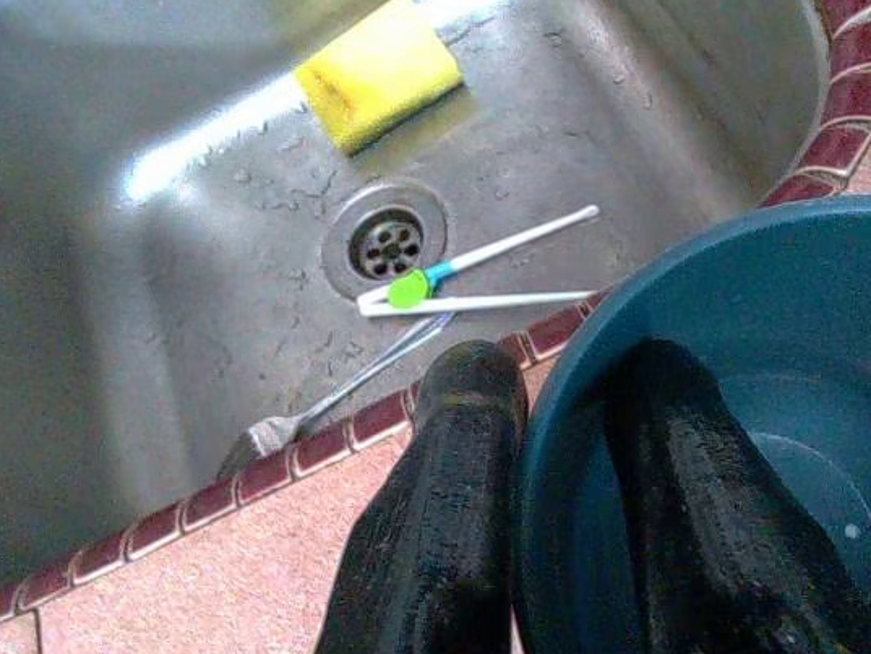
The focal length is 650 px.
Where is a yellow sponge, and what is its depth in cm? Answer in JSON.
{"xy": [388, 64], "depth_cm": 41.3}
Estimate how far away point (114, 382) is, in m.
0.38
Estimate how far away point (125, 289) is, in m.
0.42
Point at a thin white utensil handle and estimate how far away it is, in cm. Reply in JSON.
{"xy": [514, 299], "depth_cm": 37.4}
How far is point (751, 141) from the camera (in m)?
0.31
